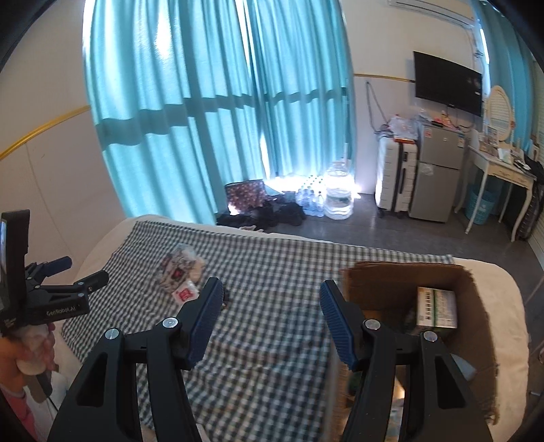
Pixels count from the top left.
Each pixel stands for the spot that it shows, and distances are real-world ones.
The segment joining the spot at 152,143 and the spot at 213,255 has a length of 76.8 centimeters.
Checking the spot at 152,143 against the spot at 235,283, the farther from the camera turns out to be the spot at 152,143.
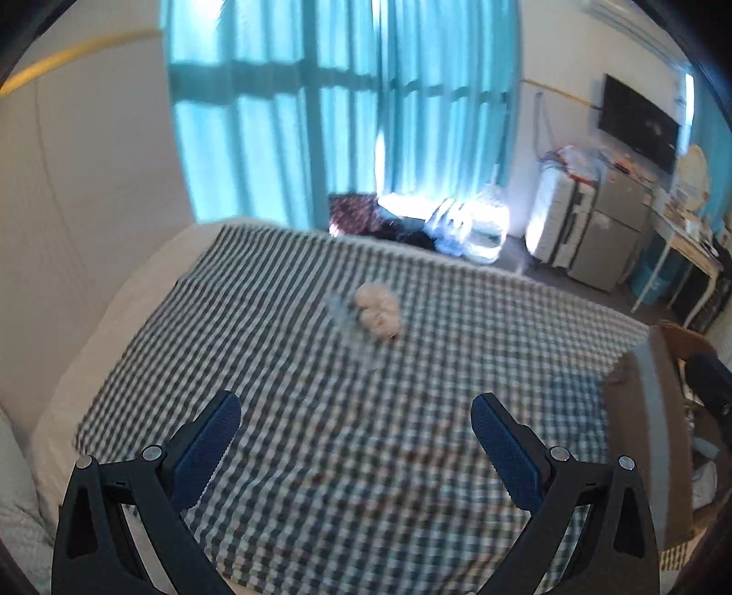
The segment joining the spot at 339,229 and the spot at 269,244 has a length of 109.2 centimeters.
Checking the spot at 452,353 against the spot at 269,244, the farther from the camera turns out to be the spot at 269,244.
